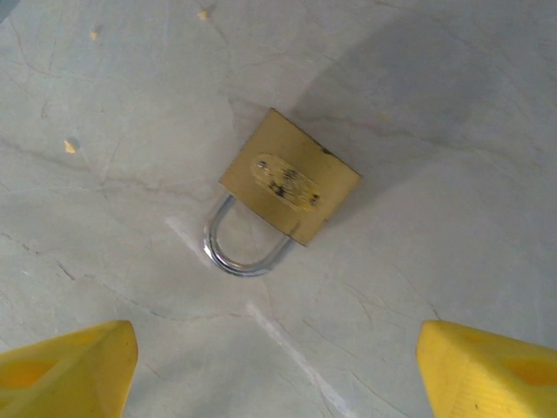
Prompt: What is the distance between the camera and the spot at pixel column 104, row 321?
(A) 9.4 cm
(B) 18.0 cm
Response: B

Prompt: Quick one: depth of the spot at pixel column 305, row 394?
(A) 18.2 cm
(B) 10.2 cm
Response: A

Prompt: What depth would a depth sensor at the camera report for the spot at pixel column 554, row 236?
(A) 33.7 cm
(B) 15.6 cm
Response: B

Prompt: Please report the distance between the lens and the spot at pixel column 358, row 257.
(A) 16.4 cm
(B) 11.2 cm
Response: A

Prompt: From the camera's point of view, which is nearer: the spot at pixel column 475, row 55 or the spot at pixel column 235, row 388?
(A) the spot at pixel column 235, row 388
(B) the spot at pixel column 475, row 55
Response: B

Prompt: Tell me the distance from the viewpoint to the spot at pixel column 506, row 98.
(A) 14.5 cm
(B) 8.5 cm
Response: A

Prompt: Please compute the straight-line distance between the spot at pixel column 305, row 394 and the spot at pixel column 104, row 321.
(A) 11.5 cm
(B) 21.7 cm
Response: A

